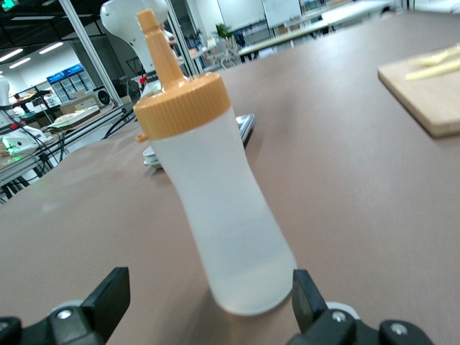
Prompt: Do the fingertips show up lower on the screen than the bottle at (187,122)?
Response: yes

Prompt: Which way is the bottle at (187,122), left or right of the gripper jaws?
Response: left

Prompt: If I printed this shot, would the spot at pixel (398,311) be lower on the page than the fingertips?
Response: yes

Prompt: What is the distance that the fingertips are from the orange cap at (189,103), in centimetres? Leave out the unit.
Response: 9.9

